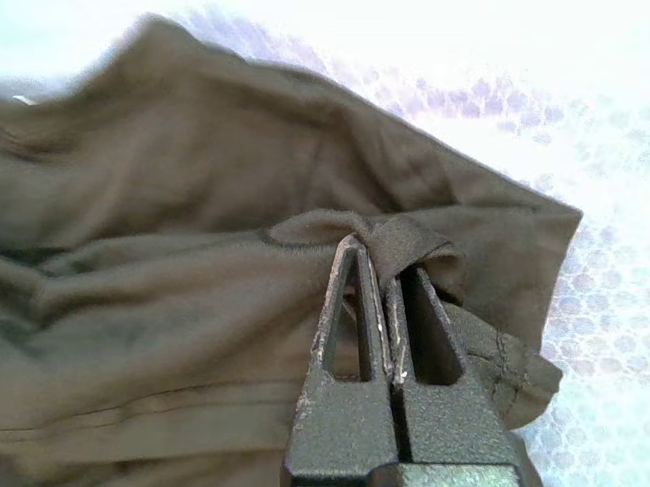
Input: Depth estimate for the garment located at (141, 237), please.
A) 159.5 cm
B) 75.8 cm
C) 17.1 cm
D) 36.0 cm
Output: C
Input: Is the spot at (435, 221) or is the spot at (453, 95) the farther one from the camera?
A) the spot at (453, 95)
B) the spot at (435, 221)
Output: A
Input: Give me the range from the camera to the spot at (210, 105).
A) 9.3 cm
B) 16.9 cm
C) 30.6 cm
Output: B
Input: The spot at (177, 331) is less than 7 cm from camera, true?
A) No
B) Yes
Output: A
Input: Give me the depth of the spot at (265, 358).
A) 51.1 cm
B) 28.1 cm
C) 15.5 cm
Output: C
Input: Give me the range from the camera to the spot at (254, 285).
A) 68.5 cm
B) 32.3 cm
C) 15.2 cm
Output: C
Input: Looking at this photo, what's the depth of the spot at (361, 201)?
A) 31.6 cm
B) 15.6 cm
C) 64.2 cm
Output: B
